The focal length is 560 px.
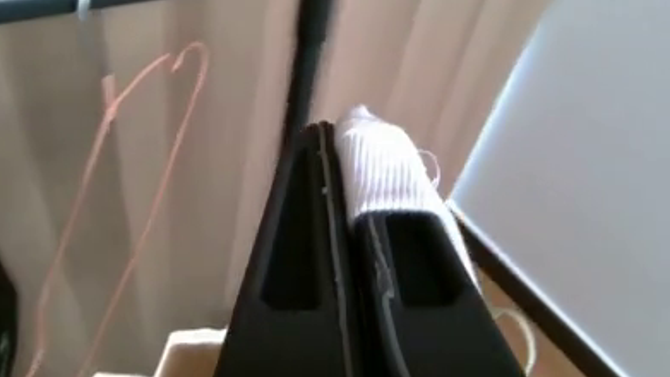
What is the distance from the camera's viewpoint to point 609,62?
125.9cm

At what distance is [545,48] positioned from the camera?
135.4 cm

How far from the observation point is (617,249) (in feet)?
4.63

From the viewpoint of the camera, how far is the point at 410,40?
3.521ft

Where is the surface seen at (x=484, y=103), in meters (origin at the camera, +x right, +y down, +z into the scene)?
(0.374, -0.218, 1.430)

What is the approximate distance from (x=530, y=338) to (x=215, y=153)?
3.697ft

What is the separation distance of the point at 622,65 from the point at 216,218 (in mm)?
930

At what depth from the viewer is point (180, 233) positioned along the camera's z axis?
3.599ft

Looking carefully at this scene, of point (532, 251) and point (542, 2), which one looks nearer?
point (542, 2)

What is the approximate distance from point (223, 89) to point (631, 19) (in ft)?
2.86

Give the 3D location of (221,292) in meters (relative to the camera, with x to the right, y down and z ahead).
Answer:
(-0.272, 0.246, 1.338)

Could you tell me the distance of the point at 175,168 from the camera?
0.96 meters

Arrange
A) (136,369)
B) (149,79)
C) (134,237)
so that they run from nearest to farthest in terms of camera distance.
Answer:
1. (149,79)
2. (134,237)
3. (136,369)

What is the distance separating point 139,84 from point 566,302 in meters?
1.29

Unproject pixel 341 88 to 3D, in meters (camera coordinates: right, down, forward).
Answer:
(0.012, -0.193, 1.057)

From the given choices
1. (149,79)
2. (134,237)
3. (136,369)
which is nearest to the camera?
(149,79)

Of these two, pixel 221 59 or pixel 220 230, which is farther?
pixel 220 230

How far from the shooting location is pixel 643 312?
142.3cm

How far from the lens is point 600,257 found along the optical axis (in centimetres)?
145.7

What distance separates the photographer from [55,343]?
108.4 centimetres

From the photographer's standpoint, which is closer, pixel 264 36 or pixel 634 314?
pixel 264 36

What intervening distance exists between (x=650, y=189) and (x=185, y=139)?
3.373ft

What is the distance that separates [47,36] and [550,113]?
1161 millimetres
